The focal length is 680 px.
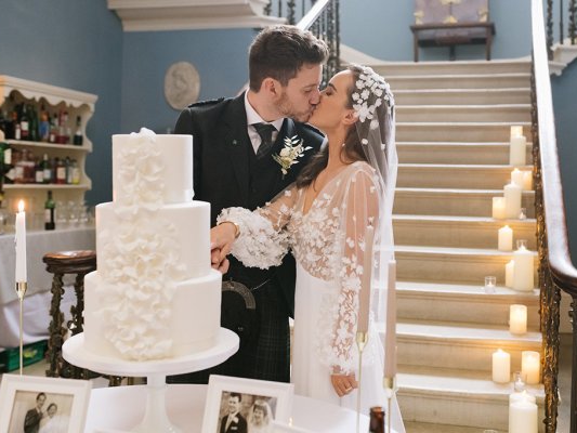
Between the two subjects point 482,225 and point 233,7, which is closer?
point 482,225

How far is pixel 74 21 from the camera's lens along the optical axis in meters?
6.40

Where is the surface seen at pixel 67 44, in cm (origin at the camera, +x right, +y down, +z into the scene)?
(-206, -160, 632)

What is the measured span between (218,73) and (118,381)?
202 inches

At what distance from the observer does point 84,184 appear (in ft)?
20.0

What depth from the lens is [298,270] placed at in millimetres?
1951

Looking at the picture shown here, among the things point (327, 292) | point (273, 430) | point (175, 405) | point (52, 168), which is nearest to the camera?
point (273, 430)

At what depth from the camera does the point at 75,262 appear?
223 centimetres

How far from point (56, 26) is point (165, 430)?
5582mm

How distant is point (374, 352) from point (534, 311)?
7.21 ft

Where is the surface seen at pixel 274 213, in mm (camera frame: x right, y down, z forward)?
(-41, -8, 1989)

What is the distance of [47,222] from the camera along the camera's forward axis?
213 inches

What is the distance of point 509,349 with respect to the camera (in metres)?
3.58

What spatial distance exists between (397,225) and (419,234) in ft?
0.53

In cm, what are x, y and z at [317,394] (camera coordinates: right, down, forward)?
(8, 48, 184)

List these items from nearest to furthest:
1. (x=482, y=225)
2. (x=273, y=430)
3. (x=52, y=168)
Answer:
(x=273, y=430), (x=482, y=225), (x=52, y=168)

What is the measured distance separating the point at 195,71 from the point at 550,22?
11.5 ft

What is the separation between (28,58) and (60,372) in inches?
165

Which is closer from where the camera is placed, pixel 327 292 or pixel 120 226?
pixel 120 226

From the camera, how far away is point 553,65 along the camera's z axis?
5944 millimetres

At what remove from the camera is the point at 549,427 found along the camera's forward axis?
2.85 m

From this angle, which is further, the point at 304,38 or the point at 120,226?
the point at 304,38

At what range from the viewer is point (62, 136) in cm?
580
